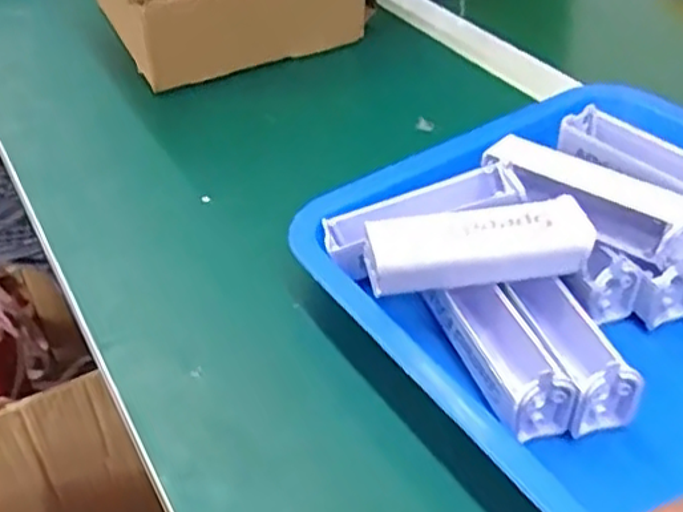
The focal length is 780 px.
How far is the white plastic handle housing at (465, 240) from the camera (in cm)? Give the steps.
Edges: (364, 261), (596, 231)
Physical size ≈ 11.1 cm
Size in pixels = √((596 − 364)² + (261 − 231)²) = 234 px
Depth = focal length × physical size / size in pixels = 780 × 11.1 / 234 = 37.0 cm
